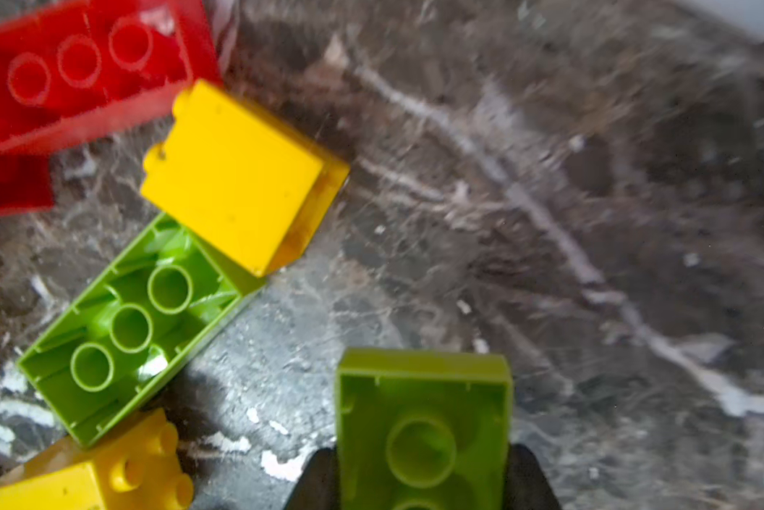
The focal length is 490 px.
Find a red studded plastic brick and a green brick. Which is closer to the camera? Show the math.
Red studded plastic brick: at (85, 67), depth ~ 14.1 cm
Green brick: at (422, 406), depth ~ 7.8 cm
Comparison: 7.8 < 14.1
Closer to the camera: green brick
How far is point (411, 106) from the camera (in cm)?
15.0
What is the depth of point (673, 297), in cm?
14.4
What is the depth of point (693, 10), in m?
0.141
